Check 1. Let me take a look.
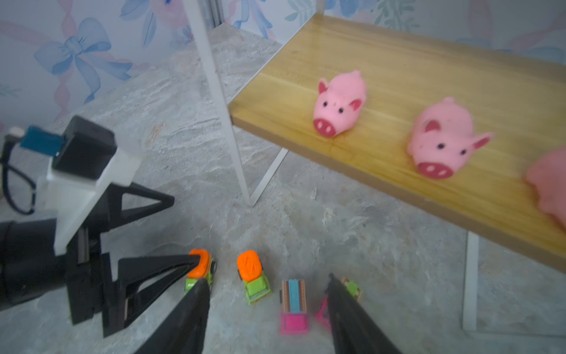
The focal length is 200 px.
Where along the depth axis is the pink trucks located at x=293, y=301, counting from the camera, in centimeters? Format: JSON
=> {"result_cm": 20.6}
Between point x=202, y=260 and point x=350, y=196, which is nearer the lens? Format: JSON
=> {"result": "point x=202, y=260"}
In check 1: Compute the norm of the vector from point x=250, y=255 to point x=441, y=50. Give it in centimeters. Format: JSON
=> {"result_cm": 28.4}
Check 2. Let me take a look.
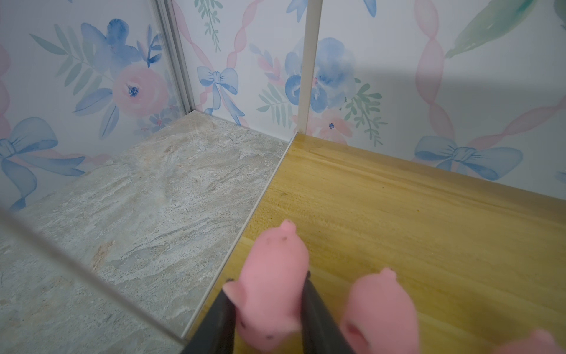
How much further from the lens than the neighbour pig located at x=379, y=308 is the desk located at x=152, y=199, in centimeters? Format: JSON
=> {"result_cm": 28.5}
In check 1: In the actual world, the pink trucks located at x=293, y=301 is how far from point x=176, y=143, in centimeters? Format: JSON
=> {"result_cm": 31.4}
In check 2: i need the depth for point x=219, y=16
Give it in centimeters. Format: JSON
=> {"result_cm": 44.6}
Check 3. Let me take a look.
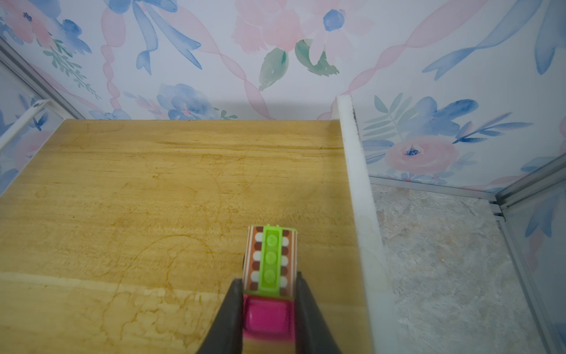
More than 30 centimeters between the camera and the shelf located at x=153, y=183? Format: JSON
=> {"result": false}
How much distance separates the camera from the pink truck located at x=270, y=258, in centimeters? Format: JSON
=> {"result_cm": 9.7}
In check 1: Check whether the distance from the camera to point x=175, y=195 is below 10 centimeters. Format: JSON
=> {"result": false}
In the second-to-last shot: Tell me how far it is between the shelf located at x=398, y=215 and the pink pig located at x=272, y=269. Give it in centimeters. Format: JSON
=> {"result_cm": 12.4}
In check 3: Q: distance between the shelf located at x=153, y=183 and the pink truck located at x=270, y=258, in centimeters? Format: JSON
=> {"result_cm": 11.9}
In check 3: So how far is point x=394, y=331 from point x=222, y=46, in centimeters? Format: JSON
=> {"result_cm": 42.2}
